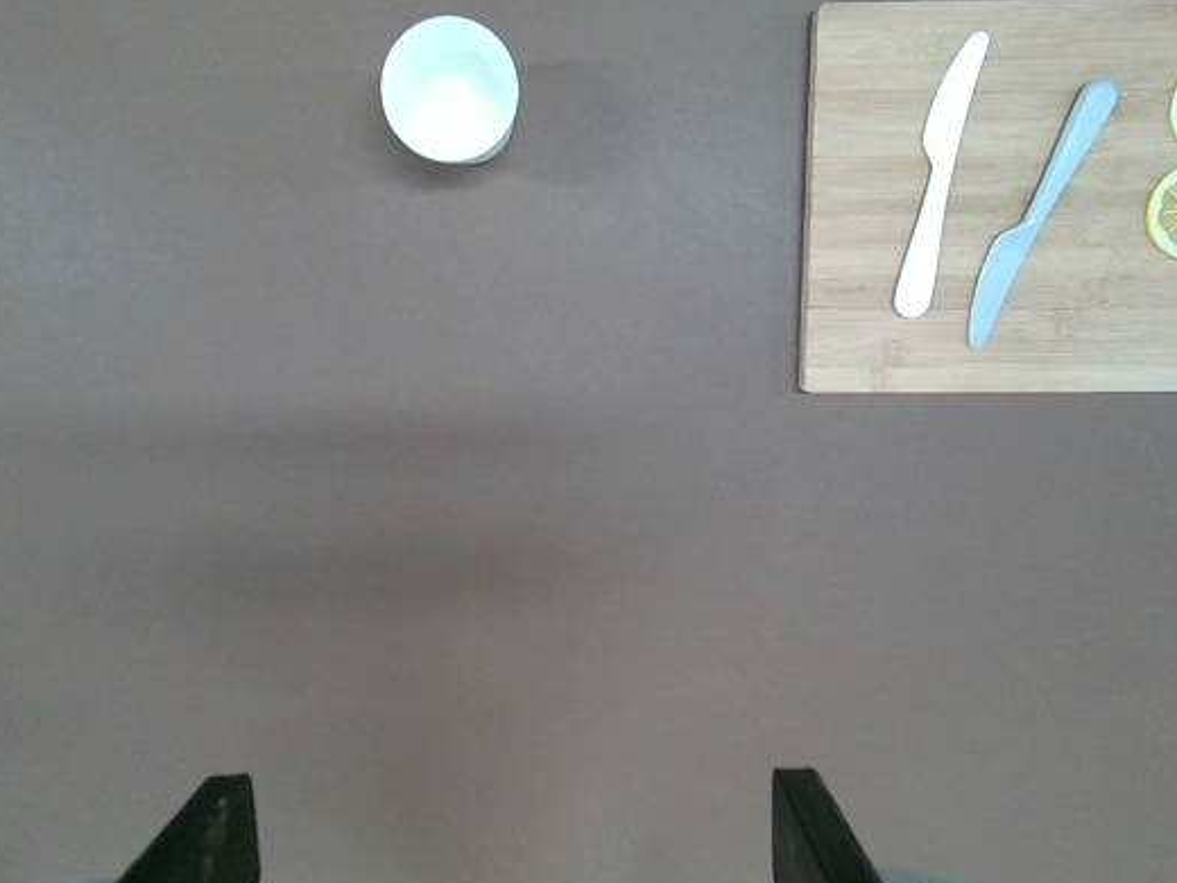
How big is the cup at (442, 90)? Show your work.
Physical size ≈ 7.4 cm
Edges: (381, 90), (517, 90)
Apparent size = 517 - 381 = 136 px
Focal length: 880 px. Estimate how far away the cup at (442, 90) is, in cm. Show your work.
Distance from the camera = focal length × physical size / apparent size = 880 × 7.4 / 136 = 47.9 cm
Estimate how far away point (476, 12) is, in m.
0.55
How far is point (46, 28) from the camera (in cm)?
55.7
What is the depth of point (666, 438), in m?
0.59
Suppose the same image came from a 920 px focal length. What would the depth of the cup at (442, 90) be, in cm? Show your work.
Distance from the camera = focal length × physical size / apparent size = 920 × 7.4 / 136 = 50.1 cm
